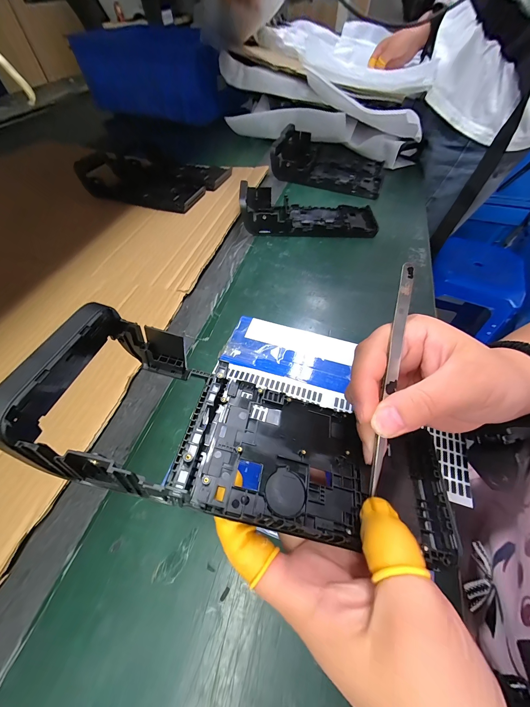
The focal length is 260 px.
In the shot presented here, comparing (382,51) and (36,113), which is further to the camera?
(36,113)

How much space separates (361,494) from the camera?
141 millimetres

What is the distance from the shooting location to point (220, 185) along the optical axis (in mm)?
489

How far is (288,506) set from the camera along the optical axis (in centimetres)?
13.1

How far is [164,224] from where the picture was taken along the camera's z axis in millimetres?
430

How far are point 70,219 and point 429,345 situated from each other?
0.620 m

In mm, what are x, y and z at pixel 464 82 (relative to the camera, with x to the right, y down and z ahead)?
(355, -483, 465)

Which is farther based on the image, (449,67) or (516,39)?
(449,67)

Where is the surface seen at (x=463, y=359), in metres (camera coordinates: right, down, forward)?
(0.103, 0.003, 0.136)

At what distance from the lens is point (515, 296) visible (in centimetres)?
79.7

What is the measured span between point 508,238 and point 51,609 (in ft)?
6.305

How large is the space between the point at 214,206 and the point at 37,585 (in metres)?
0.502

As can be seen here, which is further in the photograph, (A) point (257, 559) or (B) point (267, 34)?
(B) point (267, 34)

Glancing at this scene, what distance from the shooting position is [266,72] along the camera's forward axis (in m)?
0.564

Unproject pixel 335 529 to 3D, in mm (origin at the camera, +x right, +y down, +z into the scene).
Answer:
(35, 87, 129)

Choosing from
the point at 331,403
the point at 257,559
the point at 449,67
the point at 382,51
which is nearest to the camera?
the point at 257,559

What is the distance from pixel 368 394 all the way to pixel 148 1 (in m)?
2.133

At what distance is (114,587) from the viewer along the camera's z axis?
17.4cm

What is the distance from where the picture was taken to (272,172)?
514mm

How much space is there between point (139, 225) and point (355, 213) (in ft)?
1.208

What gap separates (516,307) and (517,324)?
9.5 centimetres

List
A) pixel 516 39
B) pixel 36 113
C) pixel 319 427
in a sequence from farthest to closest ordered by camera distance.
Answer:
pixel 36 113 → pixel 516 39 → pixel 319 427

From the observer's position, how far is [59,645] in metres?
0.161
